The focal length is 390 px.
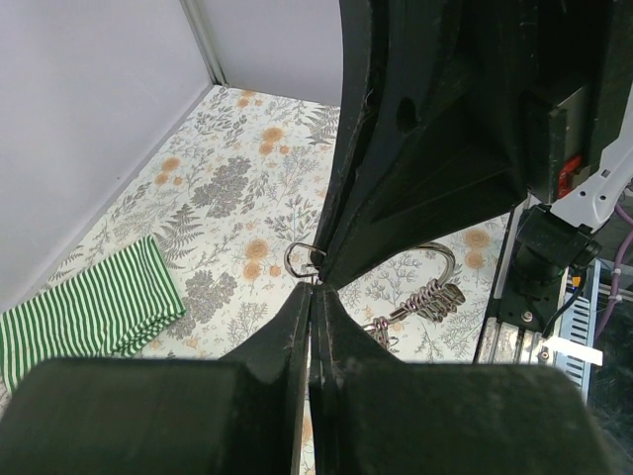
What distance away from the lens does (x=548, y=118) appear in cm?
9.5

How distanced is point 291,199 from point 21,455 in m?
0.68

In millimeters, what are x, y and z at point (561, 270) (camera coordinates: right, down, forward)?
(329, 38, 517)

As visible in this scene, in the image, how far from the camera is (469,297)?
1.828ft

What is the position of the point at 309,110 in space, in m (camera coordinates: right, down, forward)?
(-0.021, -0.287, 0.832)

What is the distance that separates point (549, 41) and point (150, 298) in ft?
2.04

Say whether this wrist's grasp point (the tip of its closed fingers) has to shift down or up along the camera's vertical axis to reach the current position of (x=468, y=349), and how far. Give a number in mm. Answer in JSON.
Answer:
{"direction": "down", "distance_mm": 126}

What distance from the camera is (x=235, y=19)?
2.678ft

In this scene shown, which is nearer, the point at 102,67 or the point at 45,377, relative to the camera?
the point at 45,377

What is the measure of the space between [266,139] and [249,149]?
4.3cm

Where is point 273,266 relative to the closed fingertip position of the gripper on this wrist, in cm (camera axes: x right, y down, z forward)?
(-7.0, 2.0, 48.0)

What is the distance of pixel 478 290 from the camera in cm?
56.1

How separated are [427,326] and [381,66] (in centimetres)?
48.9

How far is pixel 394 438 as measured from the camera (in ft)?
0.10

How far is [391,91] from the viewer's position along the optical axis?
0.324ft

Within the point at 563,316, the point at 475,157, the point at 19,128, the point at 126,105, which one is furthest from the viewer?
the point at 126,105

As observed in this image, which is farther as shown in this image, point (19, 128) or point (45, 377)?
point (19, 128)

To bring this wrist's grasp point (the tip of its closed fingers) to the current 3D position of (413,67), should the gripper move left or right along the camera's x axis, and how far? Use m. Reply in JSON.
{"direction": "right", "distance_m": 0.026}

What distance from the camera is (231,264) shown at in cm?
64.3

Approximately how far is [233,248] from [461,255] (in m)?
0.37

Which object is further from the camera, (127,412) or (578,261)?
(578,261)

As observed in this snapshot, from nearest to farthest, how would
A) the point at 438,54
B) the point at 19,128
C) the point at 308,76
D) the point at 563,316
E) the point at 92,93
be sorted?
the point at 438,54
the point at 563,316
the point at 19,128
the point at 92,93
the point at 308,76

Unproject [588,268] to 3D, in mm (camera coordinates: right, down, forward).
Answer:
(397, 38, 558)

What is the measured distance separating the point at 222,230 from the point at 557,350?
0.55 metres

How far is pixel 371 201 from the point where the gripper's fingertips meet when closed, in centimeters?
4.7

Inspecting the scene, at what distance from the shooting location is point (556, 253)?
45.2cm

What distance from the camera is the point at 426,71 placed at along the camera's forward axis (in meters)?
0.08
